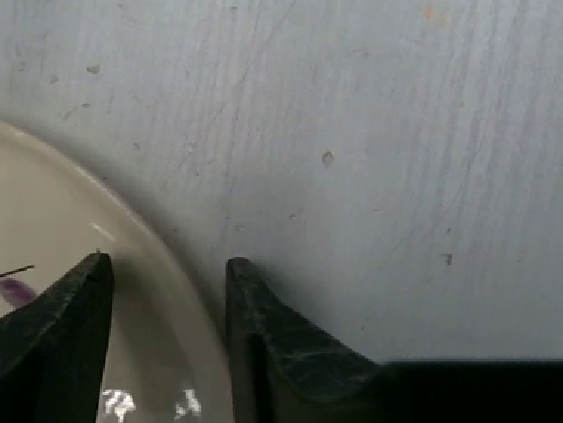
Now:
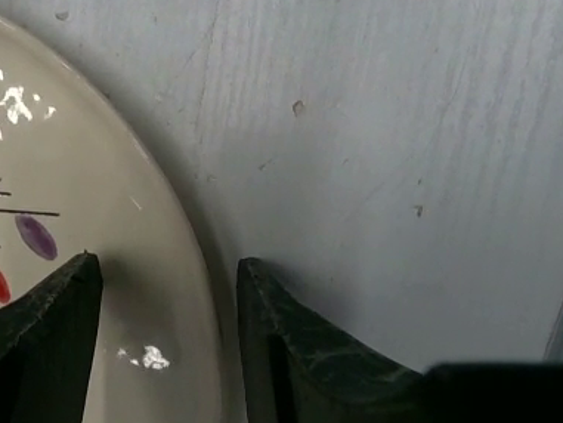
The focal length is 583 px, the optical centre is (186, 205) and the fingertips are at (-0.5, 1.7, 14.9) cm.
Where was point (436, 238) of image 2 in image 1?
[466, 285]
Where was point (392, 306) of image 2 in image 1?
[424, 353]
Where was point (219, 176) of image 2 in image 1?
[248, 225]
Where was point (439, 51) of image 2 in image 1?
[464, 104]
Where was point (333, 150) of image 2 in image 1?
[363, 199]
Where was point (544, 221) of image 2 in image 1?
out of view
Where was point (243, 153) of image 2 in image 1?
[272, 201]
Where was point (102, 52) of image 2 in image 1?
[133, 105]
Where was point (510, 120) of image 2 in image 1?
[535, 170]
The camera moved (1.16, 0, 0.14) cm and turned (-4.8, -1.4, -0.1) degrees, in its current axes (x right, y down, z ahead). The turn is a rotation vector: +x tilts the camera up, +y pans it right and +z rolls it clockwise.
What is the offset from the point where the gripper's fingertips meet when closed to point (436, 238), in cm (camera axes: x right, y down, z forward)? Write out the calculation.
In image 1: (466, 285)
Lens distortion: small
Corrected for the turn = (466, 285) rotated by (4.8, 1.4, 0.1) degrees = (481, 237)
Shift in x = 481 - 436 = 45 px
Pixels from centre = 481 - 186 = 295 px
Depth = (focal length · move right - pixels from centre · move ahead) / shift = (583 · 1.16 - 295 · 0.14) / 45 = (676.28 - 41.3) / 45 = 634.98 / 45 = 14.1 cm
Right of the camera = (x - centre x) · depth / focal length = (436 - 186) · 14.1 / 583 = 6.0 cm
Down from the camera = (y - centre y) · depth / focal length = (238 - 205) · 14.1 / 583 = 0.8 cm
From the fingertips = (right, down, depth) - fingertips = (6.0, 0.8, 14.1) - (-0.5, 1.7, 14.9) = (6.5, -0.9, -0.8) cm
Between the fingers? no
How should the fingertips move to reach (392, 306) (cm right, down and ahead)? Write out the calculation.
In image 1: (424, 353)
Lens distortion: small
Corrected for the turn = (424, 353) rotated by (4.8, 1.4, 0.1) degrees = (436, 304)
Shift in x = 436 - 392 = 44 px
Pixels from centre = 436 - 186 = 250 px
Depth = (focal length · move right - pixels from centre · move ahead) / shift = (583 · 1.16 - 250 · 0.14) / 44 = (676.28 - 35) / 44 = 641.28 / 44 = 14.6 cm
Right of the camera = (x - centre x) · depth / focal length = (392 - 186) · 14.6 / 583 = 5.2 cm
Down from the camera = (y - centre y) · depth / focal length = (306 - 205) · 14.6 / 583 = 2.5 cm
From the fingertips = (right, down, depth) - fingertips = (5.2, 2.5, 14.6) - (-0.5, 1.7, 14.9) = (5.7, 0.8, -0.3) cm
Between the fingers? no
